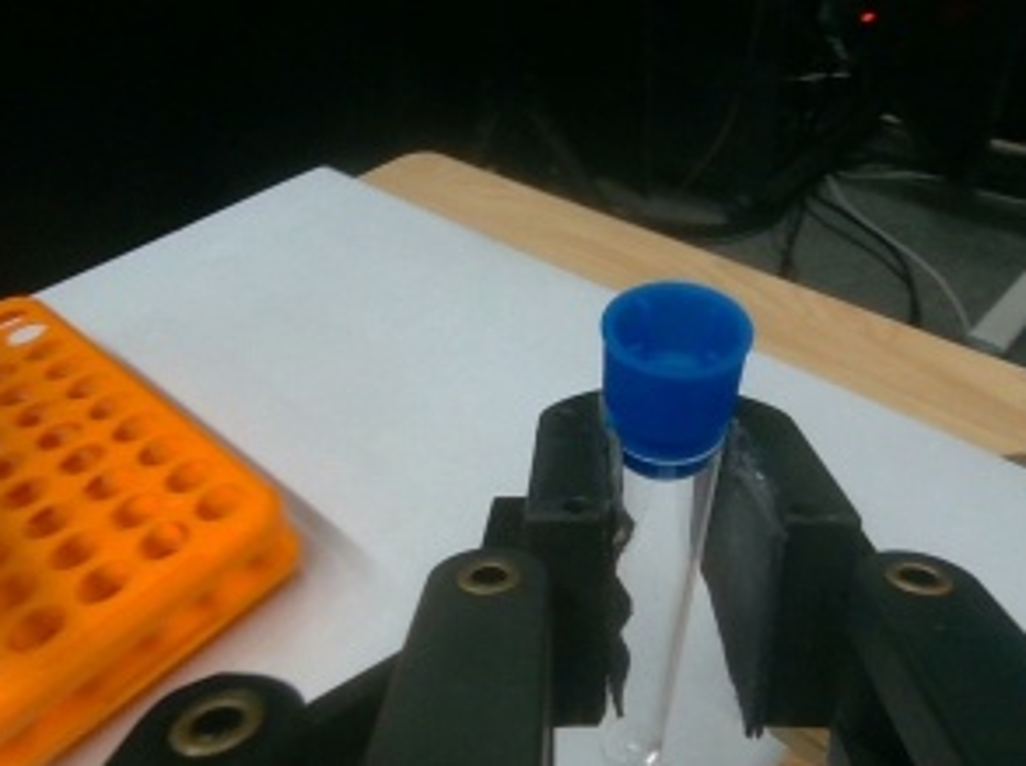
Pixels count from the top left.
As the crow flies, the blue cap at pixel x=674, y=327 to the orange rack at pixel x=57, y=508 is 30 cm.
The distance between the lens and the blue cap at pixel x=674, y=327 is 8 cm.
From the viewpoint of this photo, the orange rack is 29 cm away.
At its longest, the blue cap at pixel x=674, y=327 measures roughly 2 cm.
